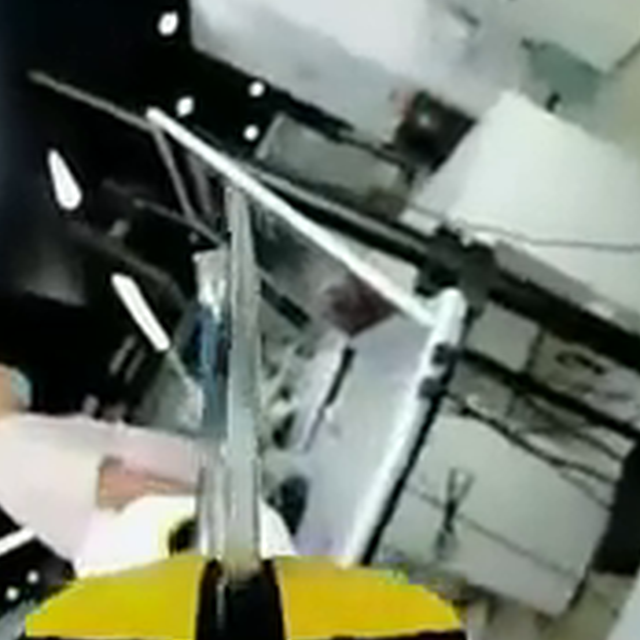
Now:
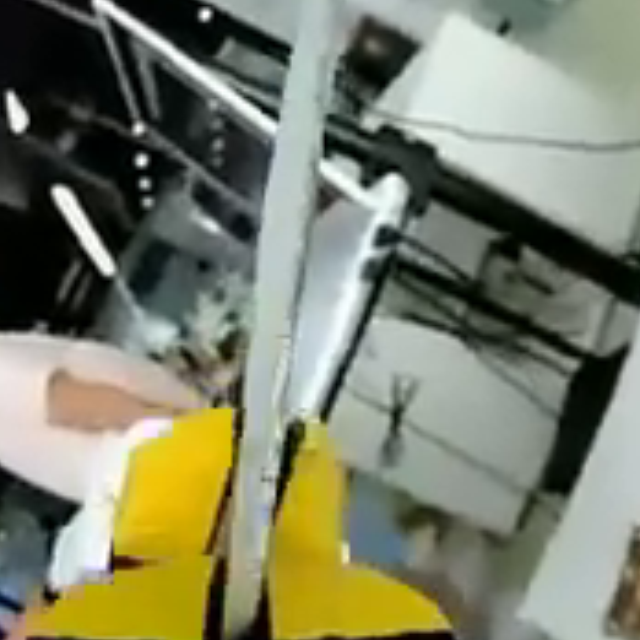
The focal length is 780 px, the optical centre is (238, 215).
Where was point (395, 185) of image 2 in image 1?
[452, 300]
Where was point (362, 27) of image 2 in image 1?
[414, 103]
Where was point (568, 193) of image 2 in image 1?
[622, 283]
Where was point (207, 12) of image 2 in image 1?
[259, 87]
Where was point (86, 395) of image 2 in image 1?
[137, 482]
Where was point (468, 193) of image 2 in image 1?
[525, 293]
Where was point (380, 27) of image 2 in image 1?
[432, 102]
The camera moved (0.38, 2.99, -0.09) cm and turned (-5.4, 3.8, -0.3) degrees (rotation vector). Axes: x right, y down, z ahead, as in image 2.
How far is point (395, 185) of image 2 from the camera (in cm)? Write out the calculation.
Same point in image 1: (452, 300)
Lens distortion: too large to triangulate
Depth ≈ 52.3 cm
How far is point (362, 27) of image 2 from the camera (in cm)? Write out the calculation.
Same point in image 1: (414, 103)
Lens distortion: small
Corrected for the turn = (414, 103) rotated by (5.4, -3.8, 0.3) degrees = (364, 29)
Disparity in x = 364 - 362 = 2 px, too small to triangulate
Depth ≈ 472.3 cm
